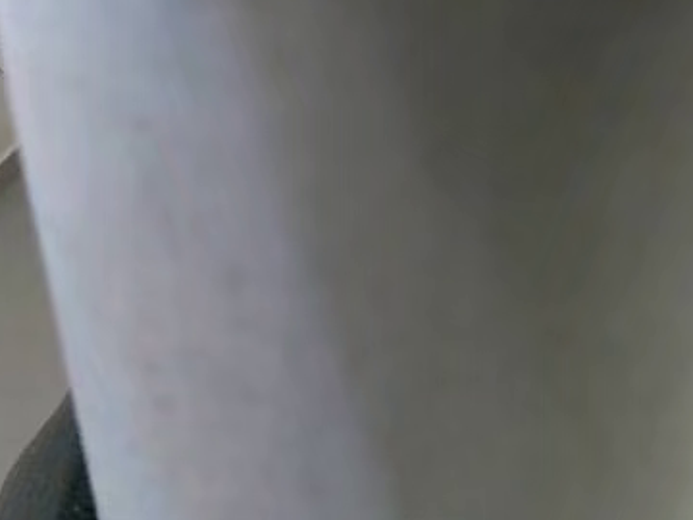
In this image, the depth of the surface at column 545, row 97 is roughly 1.7 inches.
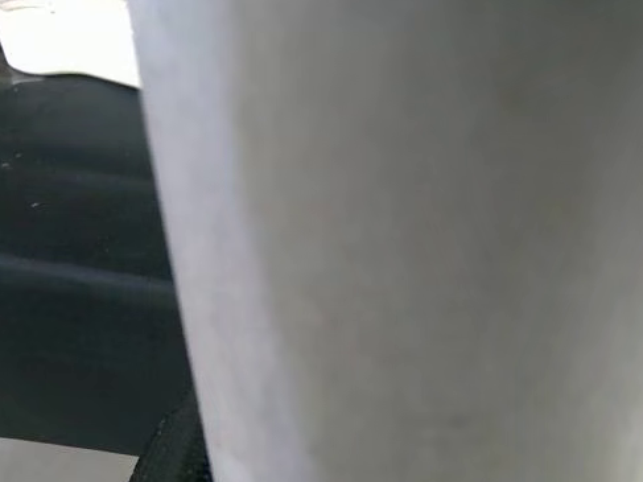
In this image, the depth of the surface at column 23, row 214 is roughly 9.5 inches.
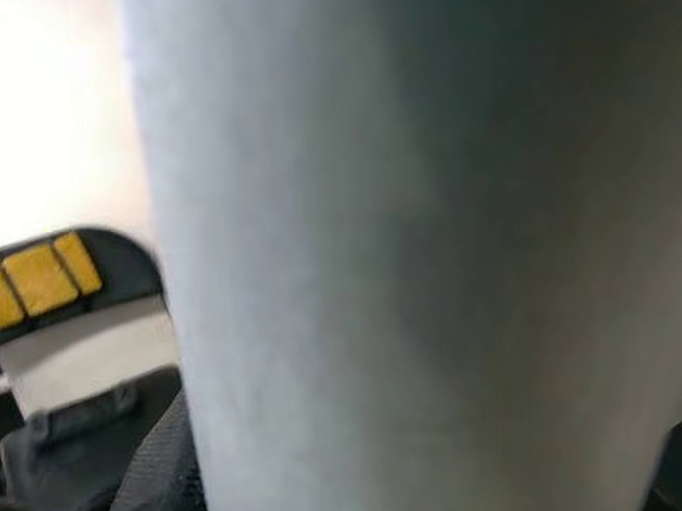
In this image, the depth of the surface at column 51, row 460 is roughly 31.9 inches.
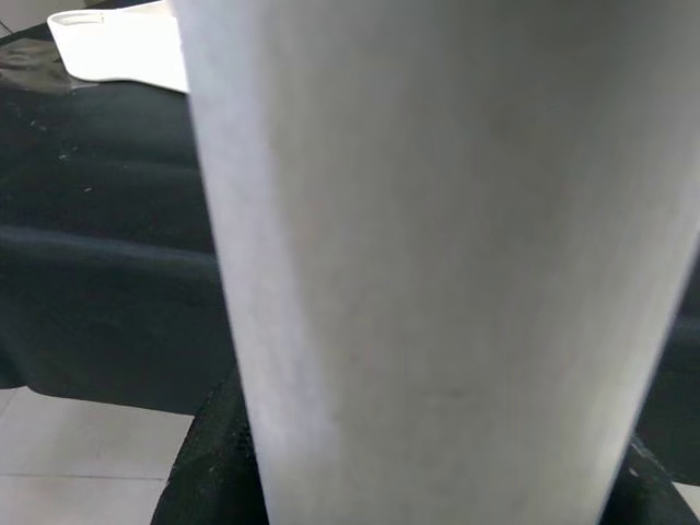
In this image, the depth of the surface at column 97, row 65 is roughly 12.9 inches.
